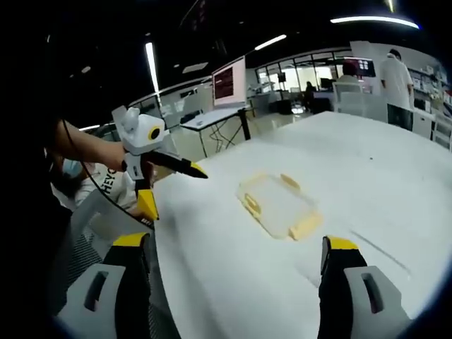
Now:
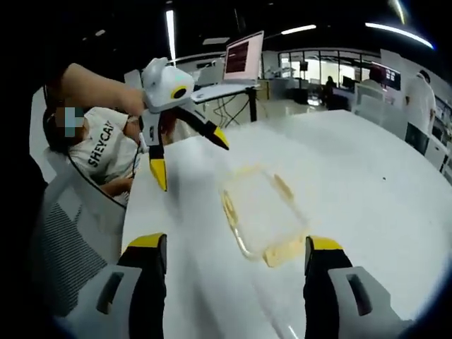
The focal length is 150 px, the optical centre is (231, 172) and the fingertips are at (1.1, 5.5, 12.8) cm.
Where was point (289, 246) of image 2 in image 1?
[308, 221]
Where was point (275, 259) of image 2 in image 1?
[299, 232]
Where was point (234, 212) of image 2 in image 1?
[258, 206]
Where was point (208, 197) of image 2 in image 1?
[229, 203]
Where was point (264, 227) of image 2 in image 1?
[282, 213]
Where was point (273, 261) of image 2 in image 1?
[298, 234]
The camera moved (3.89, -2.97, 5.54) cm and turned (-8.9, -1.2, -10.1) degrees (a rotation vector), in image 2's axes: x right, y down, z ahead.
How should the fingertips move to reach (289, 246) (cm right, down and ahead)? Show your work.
Match in image 1: (308, 221)
Lens distortion: large, but it has little effect on this depth
Without the rotation = (308, 221) rotated by (8.9, 1.2, 10.1) degrees = (301, 209)
Disparity in y = 209 - 246 = -37 px
Pixels from centre = 209 - 172 = 37 px
Depth = (focal length * move down - pixels from centre * move ahead) / disparity = (150 * (-2.97) - 37 * 5.54) / (-37) = (-445.5 - 204.98) / (-37) = -650.48 / (-37) = 17.6 cm
Right of the camera ~ 7.9 cm
Down from the camera ~ 10.1 cm
From the fingertips = (right, down, depth) - fingertips = (7.9, 10.1, 17.6) - (1.1, 5.5, 12.8) = (6.8, 4.6, 4.8) cm
Between the fingers? no
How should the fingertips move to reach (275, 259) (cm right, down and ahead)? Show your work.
Match in image 1: (299, 232)
Lens distortion: large, but it has little effect on this depth
Without the rotation = (299, 232) rotated by (8.9, 1.2, 10.1) degrees = (290, 217)
Disparity in y = 217 - 259 = -42 px
Pixels from centre = 217 - 172 = 45 px
Depth = (focal length * move down - pixels from centre * move ahead) / disparity = (150 * (-2.97) - 45 * 5.54) / (-42) = (-445.5 - 249.3) / (-42) = -694.8 / (-42) = 16.5 cm
Right of the camera ~ 5.6 cm
Down from the camera ~ 11.3 cm
From the fingertips = (right, down, depth) - fingertips = (5.6, 11.3, 16.5) - (1.1, 5.5, 12.8) = (4.5, 5.8, 3.7) cm
Between the fingers? no
